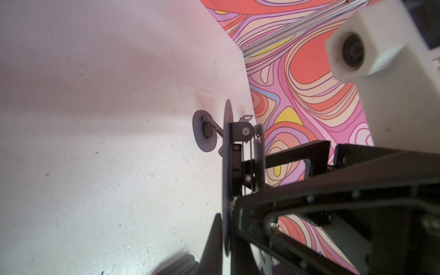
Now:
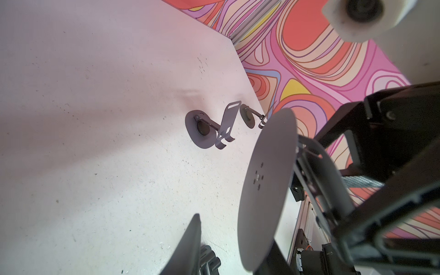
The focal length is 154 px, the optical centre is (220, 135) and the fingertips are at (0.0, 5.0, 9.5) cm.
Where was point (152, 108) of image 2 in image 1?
[166, 97]
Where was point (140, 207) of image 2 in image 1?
[135, 201]
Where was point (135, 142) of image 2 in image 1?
[143, 128]
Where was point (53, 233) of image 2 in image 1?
[34, 213]
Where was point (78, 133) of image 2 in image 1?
[87, 101]
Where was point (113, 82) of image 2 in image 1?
[134, 57]
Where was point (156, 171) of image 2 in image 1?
[157, 165]
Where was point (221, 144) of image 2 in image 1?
[224, 152]
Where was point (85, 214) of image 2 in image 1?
[76, 197]
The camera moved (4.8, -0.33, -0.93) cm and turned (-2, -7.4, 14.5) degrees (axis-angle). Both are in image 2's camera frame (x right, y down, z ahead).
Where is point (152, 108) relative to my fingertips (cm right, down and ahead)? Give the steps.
In image 1: (166, 97)
Lens distortion: small
Corrected for the turn = (166, 97) rotated by (2, 7.4, -14.5) degrees = (179, 105)
Parallax in x = 179 - 152 = 27 px
Pixels from centre = 179 - 220 = -41 px
Depth = (focal length × move right - pixels from centre × move ahead) / parallax = (154 × 4.8 - (-41) × (-0.93)) / 27 = (739.2 - 38.13) / 27 = 701.07 / 27 = 26.0 cm
Right of the camera ≈ -11.5 cm
Down from the camera ≈ -4.1 cm
Offset = (right, down, depth) - fingertips = (-11.5, -4.1, 26.0) - (0.0, 5.0, 9.5) = (-11.5, -9.1, 16.5) cm
Between the fingers? no
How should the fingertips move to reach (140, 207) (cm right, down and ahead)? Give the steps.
In image 1: (135, 201)
Lens distortion: small
Corrected for the turn = (135, 201) rotated by (2, 7.4, -14.5) degrees = (177, 207)
Parallax in x = 177 - 140 = 37 px
Pixels from centre = 177 - 220 = -43 px
Depth = (focal length × move right - pixels from centre × move ahead) / parallax = (154 × 4.8 - (-43) × (-0.93)) / 37 = (739.2 - 39.99) / 37 = 699.21 / 37 = 18.9 cm
Right of the camera ≈ -9.9 cm
Down from the camera ≈ 8.3 cm
Offset = (right, down, depth) - fingertips = (-9.9, 8.3, 18.9) - (0.0, 5.0, 9.5) = (-9.9, 3.3, 9.4) cm
Between the fingers? no
